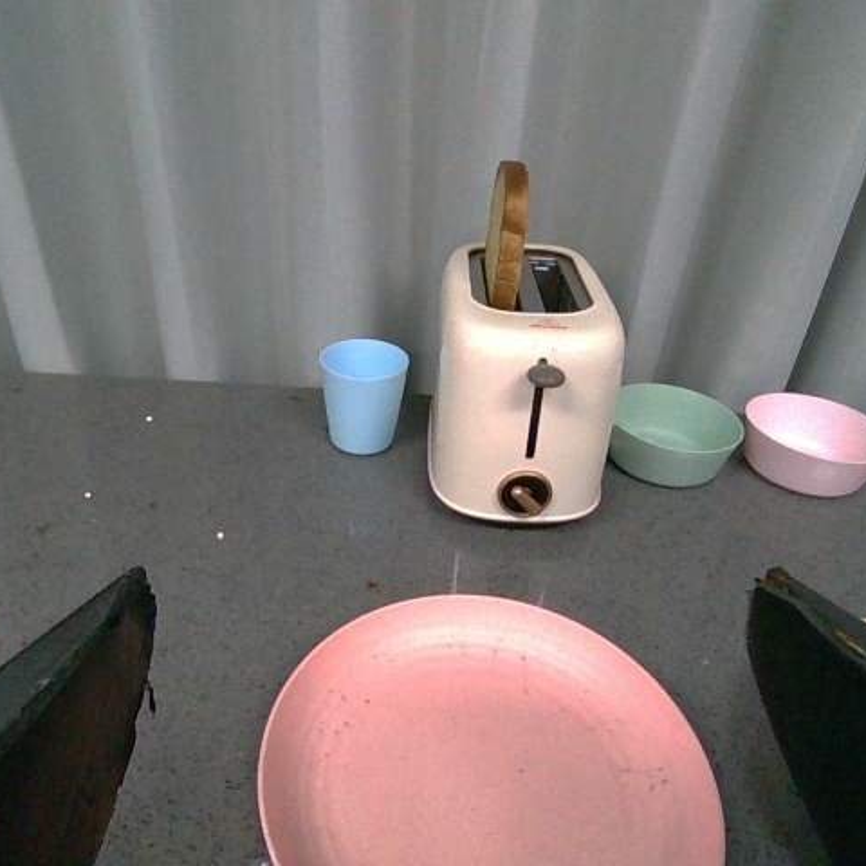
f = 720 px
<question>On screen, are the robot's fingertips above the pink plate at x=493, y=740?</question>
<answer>Yes.</answer>
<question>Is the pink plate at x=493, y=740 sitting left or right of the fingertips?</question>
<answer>Looks like right.</answer>
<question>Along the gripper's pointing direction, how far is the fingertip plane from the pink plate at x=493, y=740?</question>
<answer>Roughly 0.183 meters ahead of the tips.</answer>
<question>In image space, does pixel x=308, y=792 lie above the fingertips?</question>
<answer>No.</answer>
